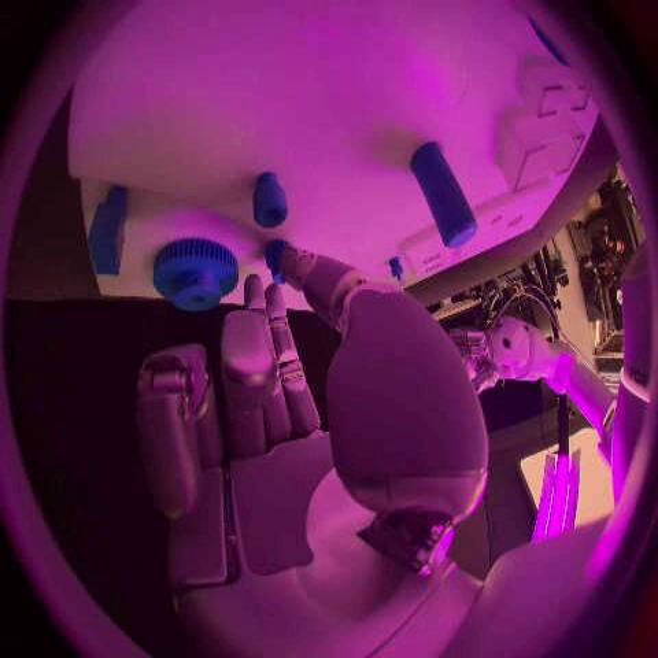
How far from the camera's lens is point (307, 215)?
95mm

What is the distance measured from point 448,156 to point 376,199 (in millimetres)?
45

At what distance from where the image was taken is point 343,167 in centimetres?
6.8

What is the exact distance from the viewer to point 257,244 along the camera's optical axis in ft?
0.367

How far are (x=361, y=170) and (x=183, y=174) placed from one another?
7.4 cm

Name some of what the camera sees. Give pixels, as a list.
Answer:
- short blue peg (274, 255)

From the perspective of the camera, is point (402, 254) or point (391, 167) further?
point (402, 254)

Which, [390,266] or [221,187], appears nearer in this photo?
[221,187]

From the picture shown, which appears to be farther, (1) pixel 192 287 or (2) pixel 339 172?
(1) pixel 192 287

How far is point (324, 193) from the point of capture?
81mm

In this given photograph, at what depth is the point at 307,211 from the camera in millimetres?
91

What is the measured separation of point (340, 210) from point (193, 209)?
0.076 metres

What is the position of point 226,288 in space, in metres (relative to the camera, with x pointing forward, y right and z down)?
(0.126, -0.072, -0.024)

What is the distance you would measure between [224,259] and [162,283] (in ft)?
0.156

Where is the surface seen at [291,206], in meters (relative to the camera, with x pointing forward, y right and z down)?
(0.083, -0.016, -0.049)

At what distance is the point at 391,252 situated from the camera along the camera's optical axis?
0.586ft

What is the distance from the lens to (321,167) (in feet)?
0.217

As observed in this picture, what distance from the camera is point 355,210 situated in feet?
0.325
